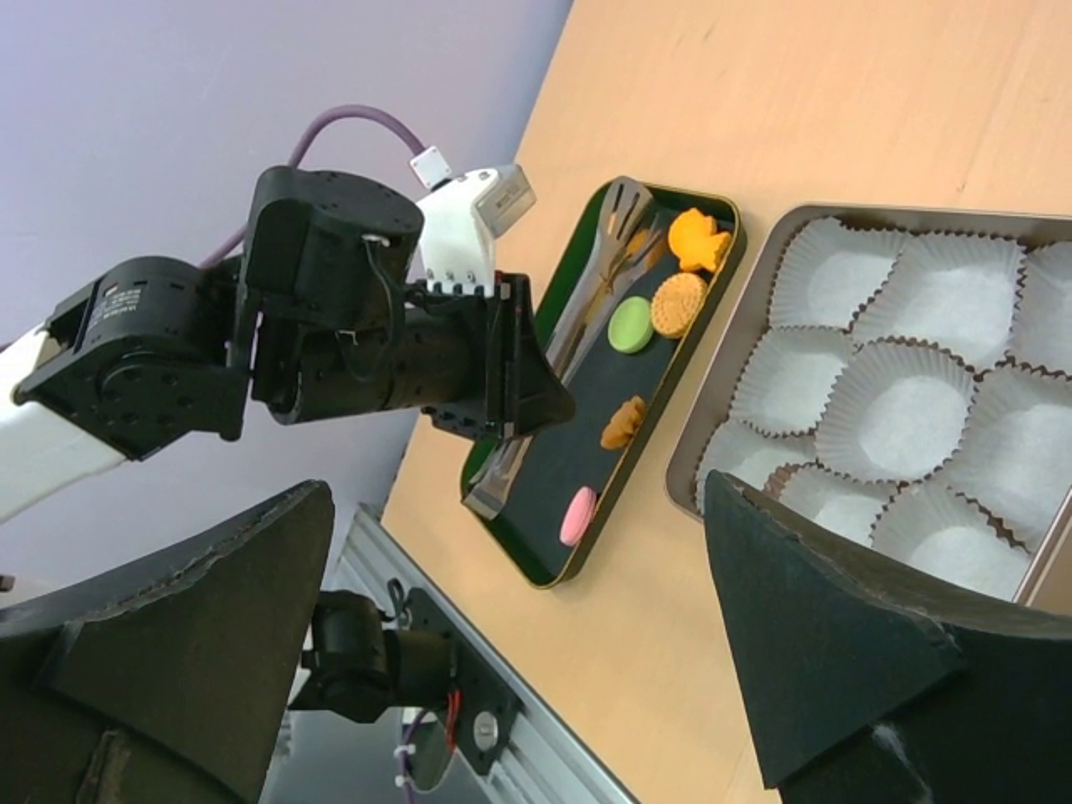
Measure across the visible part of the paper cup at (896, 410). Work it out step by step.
Actual size ~ 7.0 cm
Opposite edges: (870, 481), (922, 346)
Size in pixels = sqrt((922 - 870)**2 + (481 - 346)**2) = 145 px
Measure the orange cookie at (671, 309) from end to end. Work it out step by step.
Actual size ~ 4.9 cm
Opposite edges: (657, 332), (695, 273)
Size in pixels = sqrt((695 - 657)**2 + (332 - 273)**2) = 70 px
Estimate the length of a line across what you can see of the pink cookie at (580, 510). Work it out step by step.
Actual size ~ 4.4 cm
Opposite edges: (564, 544), (591, 490)
Size in pixels = sqrt((591 - 564)**2 + (544 - 490)**2) = 60 px
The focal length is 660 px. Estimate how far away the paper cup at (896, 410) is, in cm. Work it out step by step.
Depth = focal length * actual size / size in pixels = 660 * 7.0 / 145 = 31.9 cm
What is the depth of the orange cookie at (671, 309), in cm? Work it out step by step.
Depth = focal length * actual size / size in pixels = 660 * 4.9 / 70 = 46.2 cm
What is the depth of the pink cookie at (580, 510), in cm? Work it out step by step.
Depth = focal length * actual size / size in pixels = 660 * 4.4 / 60 = 48.4 cm
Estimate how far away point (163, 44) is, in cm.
59.6
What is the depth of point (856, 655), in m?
0.08
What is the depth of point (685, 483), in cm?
39.2
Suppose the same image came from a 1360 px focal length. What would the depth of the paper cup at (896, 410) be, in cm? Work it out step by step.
Depth = focal length * actual size / size in pixels = 1360 * 7.0 / 145 = 65.7 cm
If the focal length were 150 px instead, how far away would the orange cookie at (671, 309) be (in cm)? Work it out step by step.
Depth = focal length * actual size / size in pixels = 150 * 4.9 / 70 = 10.5 cm
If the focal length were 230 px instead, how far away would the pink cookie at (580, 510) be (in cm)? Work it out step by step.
Depth = focal length * actual size / size in pixels = 230 * 4.4 / 60 = 16.9 cm
